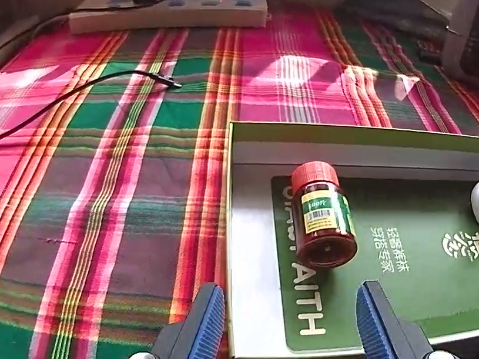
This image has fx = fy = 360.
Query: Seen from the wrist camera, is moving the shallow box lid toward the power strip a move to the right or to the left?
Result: left
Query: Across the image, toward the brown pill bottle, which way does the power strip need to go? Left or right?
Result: right
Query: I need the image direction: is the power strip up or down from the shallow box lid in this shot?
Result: up
